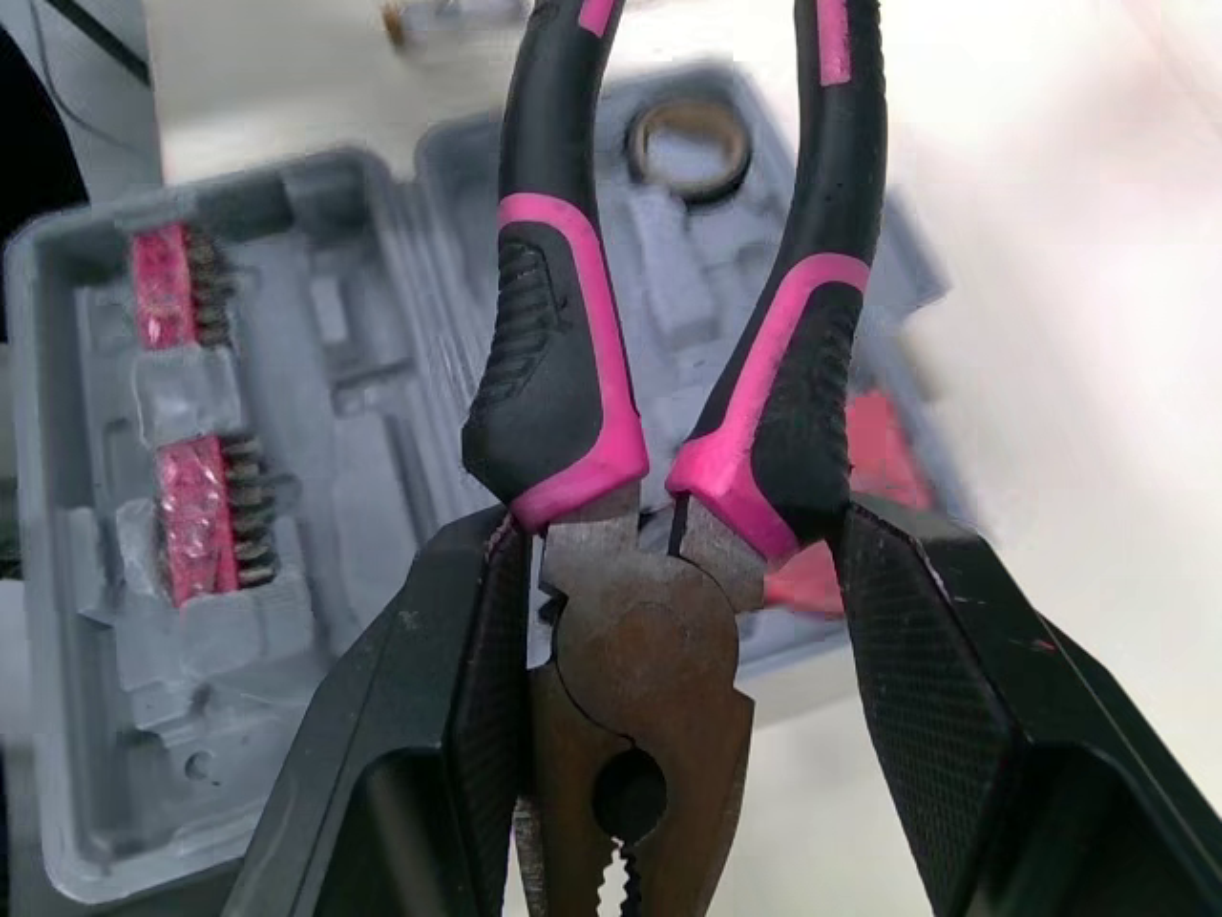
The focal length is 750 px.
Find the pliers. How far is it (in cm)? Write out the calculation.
Pixel: (642, 721)
Opposite edges: (465, 429), (846, 472)
Span in the image = sqrt((846 - 465)^2 + (472 - 429)^2) = 383 px
Actual span ≈ 4.6 cm
Depth = focal length * actual span / span in the image = 750 * 4.6 / 383 = 9.0 cm
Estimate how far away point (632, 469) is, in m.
0.086
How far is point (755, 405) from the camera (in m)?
0.088
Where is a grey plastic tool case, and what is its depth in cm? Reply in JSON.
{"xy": [363, 304], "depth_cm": 23.6}
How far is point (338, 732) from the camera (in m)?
0.061
